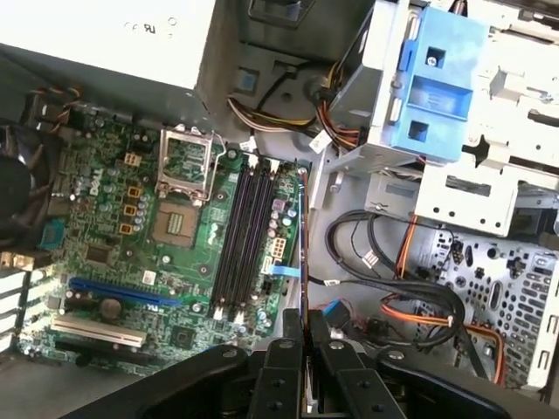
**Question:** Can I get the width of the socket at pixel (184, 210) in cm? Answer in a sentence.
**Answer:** Width-wise, the socket at pixel (184, 210) comes in at 4.1 centimetres.

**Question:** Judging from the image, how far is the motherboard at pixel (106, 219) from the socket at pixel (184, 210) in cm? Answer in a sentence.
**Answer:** The 3D distance between the motherboard at pixel (106, 219) and the socket at pixel (184, 210) comes to 7.8 centimetres.

